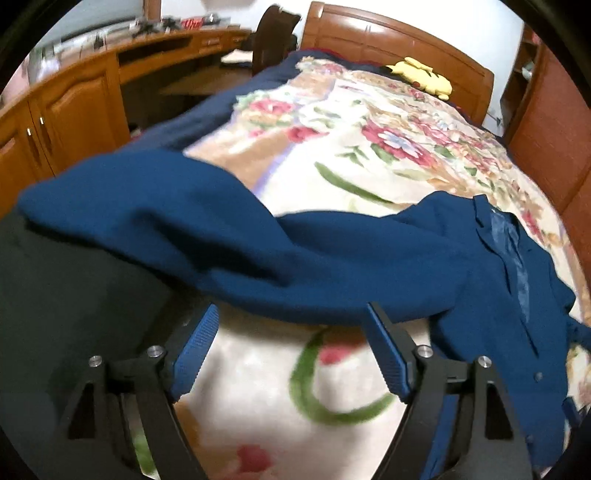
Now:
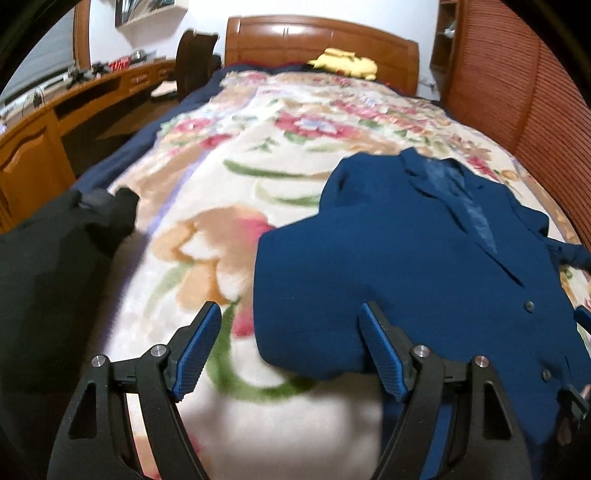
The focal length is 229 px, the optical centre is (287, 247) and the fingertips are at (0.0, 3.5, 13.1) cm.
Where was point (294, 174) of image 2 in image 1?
[385, 199]
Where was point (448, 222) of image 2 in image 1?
[501, 282]
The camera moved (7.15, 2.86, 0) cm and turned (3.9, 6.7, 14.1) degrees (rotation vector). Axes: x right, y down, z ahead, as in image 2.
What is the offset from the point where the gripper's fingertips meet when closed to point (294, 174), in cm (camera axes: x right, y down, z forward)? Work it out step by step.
Same point in image 1: (385, 199)
Lens distortion: too large to triangulate
Estimated depth ≈ 30.6 cm
Right of the camera ≈ 0.9 cm
Down from the camera ≈ -10.2 cm
Offset = (right, down, depth) − fingertips = (0.9, -10.2, 30.6) − (0.0, 3.5, 13.1) = (0.9, -13.7, 17.5) cm
Is that point where the fingertips would close? no
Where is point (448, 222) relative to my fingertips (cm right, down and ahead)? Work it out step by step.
Same point in image 1: (501, 282)
Lens distortion: large, but it mostly cancels out here
Corrected for the turn = (501, 282) rotated by (-3.9, -6.7, -14.1) degrees = (460, 248)
Parallax in y = 248 − 222 = 26 px
Pixels from centre = 248 − 247 = 1 px
Depth = (focal length × move down − pixels from centre × move ahead) ÷ parallax = (229 × 2.86 − 1 × 0) ÷ 26 = (654.94 − 0) ÷ 26 = 654.94 ÷ 26 = 25.2 cm
Right of the camera ≈ 21.8 cm
Down from the camera ≈ -3.4 cm
Offset = (right, down, depth) − fingertips = (21.8, -3.4, 25.2) − (0.0, 3.5, 13.1) = (21.8, -6.9, 12.1) cm
Is that point where the fingertips would close? no
